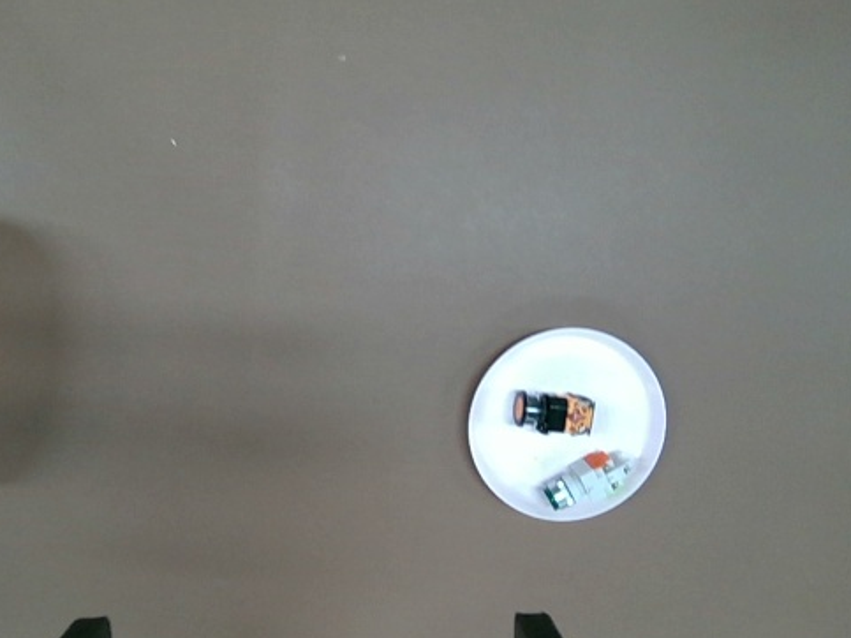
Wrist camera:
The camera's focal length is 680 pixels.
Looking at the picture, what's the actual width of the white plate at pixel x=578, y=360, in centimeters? I'd put it at 18.2 cm.
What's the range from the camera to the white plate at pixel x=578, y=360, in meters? Maybe 0.632 m.
